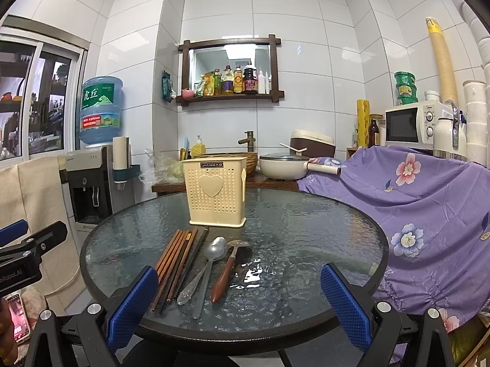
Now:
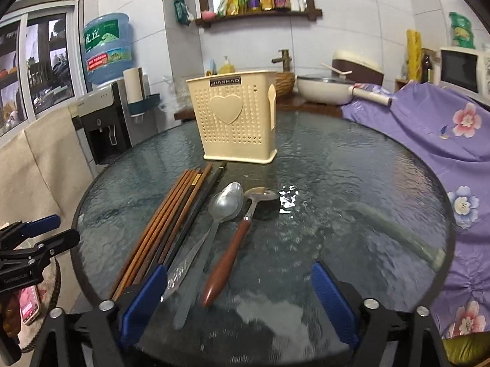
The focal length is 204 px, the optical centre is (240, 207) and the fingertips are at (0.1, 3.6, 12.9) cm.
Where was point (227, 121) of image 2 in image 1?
[211, 194]
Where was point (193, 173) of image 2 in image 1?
[185, 233]
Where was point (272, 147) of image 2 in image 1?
[242, 216]
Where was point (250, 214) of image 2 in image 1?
[234, 254]
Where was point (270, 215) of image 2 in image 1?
[244, 260]
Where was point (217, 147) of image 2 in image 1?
[201, 215]
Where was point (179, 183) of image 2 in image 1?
[175, 238]
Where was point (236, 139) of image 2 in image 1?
[217, 209]
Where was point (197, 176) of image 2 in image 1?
[189, 234]
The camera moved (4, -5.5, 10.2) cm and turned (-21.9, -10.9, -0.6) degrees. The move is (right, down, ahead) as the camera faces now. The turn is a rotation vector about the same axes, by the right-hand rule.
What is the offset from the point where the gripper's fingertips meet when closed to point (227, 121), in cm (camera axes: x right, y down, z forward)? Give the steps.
In image 1: (211, 194)
Lens distortion: small
With the camera's turn undone = (211, 194) rotated by (21.9, 10.9, 0.6) degrees = (250, 110)
Parallax in x = 250 - 227 = 23 px
Pixels from centre = 250 - 240 = 10 px
Depth = (focal length * move right - pixels from centre * move ahead) / parallax = (204 * 4 - 10 * 10.2) / 23 = (816 - 102) / 23 = 714 / 23 = 31.0 cm
Right of the camera: about -2.0 cm
Down from the camera: about -14.1 cm
Offset = (right, down, depth) - fingertips = (-2.0, -14.1, 31.0) - (0.1, 3.6, 12.9) = (-2.1, -17.7, 18.1) cm
Between the fingers? no
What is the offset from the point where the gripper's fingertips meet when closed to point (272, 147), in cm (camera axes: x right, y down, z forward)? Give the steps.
In image 1: (242, 216)
Lens distortion: too large to triangulate
Estimated depth: about 34.1 cm
Right of the camera: about 5.6 cm
Down from the camera: about -10.5 cm
Offset = (right, down, depth) - fingertips = (5.6, -10.5, 34.1) - (0.1, 3.6, 12.9) = (5.5, -14.1, 21.2) cm
Between the fingers? no
